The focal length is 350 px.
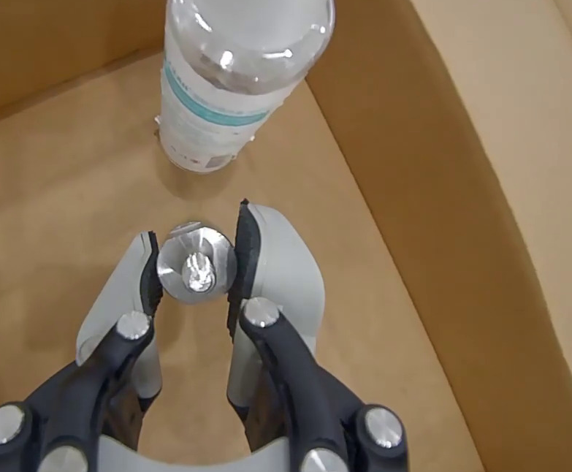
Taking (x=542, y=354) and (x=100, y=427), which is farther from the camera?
(x=542, y=354)

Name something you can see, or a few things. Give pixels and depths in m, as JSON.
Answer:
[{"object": "white cap", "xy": [247, 31], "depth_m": 0.070}]

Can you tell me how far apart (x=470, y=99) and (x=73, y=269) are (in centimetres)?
17.6

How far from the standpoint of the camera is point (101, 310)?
0.288 ft

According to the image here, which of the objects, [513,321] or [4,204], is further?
[513,321]

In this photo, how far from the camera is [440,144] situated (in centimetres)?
14.9

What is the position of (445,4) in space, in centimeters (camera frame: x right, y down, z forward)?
(6.2, -9.1, 14.7)

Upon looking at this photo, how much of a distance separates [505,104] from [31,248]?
21.1cm

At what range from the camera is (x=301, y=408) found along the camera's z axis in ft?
0.229

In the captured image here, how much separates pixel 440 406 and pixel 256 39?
0.692 ft

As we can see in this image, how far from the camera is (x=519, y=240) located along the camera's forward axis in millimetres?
143

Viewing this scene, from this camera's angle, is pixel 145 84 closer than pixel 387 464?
No

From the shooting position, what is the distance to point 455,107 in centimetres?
13.7

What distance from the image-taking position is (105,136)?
15.3cm

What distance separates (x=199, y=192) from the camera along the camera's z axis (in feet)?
0.550

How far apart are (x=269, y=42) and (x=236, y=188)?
105 millimetres

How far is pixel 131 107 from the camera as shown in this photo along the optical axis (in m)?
0.158

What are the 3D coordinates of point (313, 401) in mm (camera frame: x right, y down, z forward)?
(5, 33, 71)
